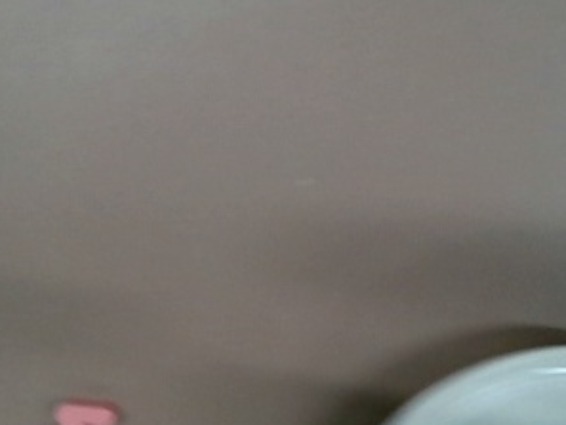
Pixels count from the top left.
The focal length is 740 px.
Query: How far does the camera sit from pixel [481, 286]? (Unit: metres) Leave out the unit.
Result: 0.302
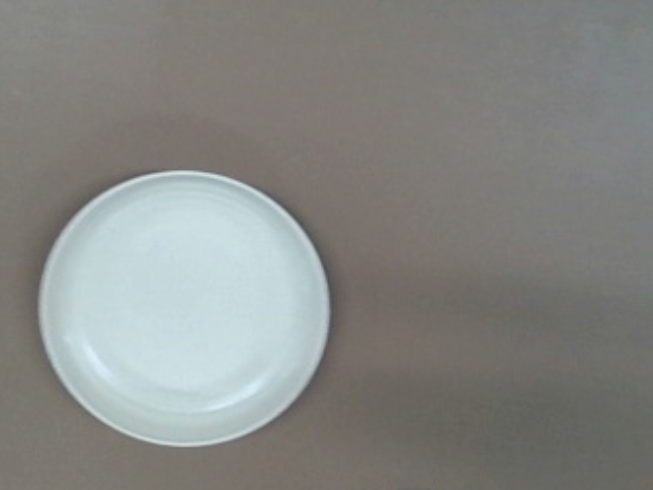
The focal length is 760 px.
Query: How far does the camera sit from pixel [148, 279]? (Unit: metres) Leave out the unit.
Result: 0.530
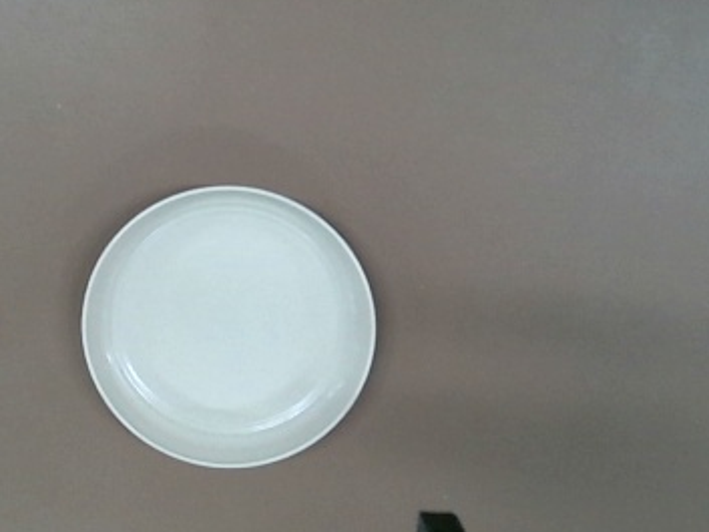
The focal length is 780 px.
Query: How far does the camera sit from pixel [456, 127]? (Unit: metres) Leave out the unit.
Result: 0.532
